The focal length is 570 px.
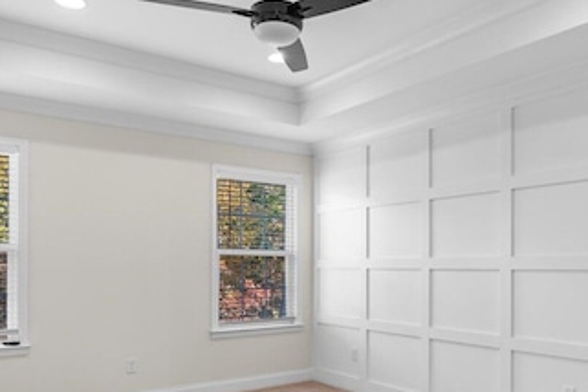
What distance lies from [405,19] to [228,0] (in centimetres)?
109

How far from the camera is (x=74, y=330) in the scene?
4.51 meters

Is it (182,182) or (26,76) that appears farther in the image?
(182,182)

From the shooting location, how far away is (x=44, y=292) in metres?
4.43

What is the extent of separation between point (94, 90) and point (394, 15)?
7.12 feet

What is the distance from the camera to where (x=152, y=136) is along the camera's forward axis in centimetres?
506

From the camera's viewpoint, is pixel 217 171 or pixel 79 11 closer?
pixel 79 11

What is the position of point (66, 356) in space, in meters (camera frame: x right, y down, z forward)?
(-1.74, 1.25, 4.45)

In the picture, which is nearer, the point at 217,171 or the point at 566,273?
the point at 566,273

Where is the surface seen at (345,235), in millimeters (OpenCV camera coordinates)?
(501, 390, 5446)

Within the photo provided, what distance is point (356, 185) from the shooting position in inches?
211

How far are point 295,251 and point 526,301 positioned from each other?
2553mm

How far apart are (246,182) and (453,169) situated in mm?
2059

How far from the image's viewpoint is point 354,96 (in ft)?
15.1

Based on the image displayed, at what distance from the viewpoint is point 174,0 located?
9.37ft

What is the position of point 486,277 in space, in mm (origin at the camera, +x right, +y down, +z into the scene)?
(1409, 598, 4048)

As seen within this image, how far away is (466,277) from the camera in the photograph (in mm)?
4192

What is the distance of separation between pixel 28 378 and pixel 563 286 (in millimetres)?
3862

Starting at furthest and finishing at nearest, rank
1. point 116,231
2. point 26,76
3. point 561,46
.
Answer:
point 116,231
point 26,76
point 561,46

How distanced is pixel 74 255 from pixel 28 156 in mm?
793

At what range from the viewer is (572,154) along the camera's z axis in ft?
11.8

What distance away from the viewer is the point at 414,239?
15.4ft

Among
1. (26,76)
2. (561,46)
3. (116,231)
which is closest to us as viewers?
(561,46)
